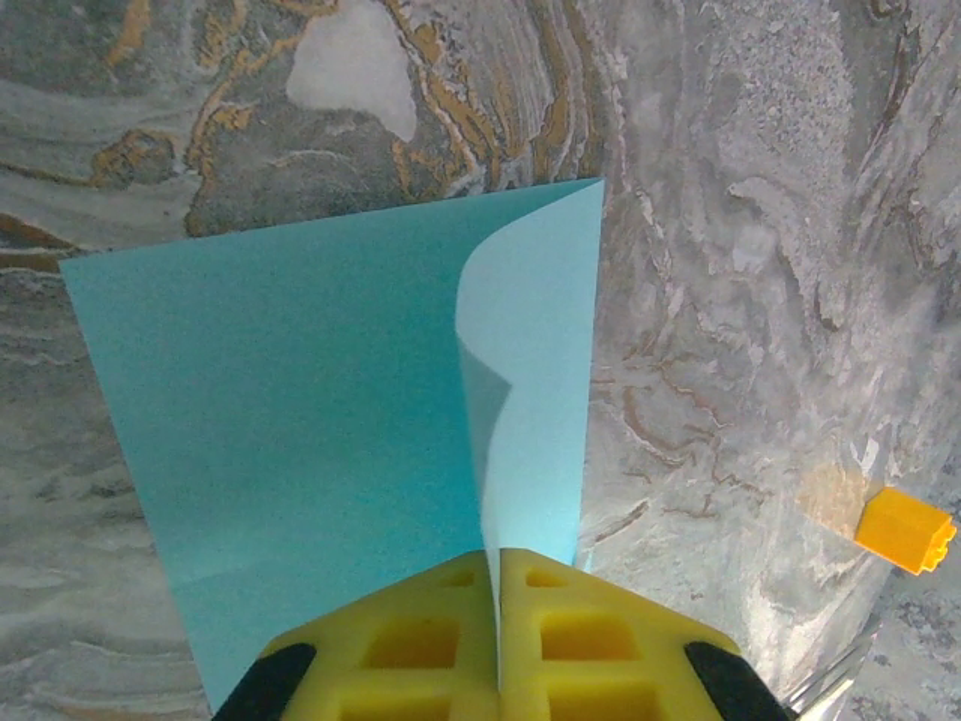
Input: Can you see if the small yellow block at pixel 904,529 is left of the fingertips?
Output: nope
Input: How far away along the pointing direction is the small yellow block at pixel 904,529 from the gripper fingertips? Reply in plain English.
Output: The along-axis distance from the fingertips to the small yellow block at pixel 904,529 works out to 21.6 cm.
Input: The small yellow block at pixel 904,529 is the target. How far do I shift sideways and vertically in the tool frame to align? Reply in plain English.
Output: The sideways and vertical offset from the gripper's axis to the small yellow block at pixel 904,529 is 25.6 cm right and 17.9 cm down.
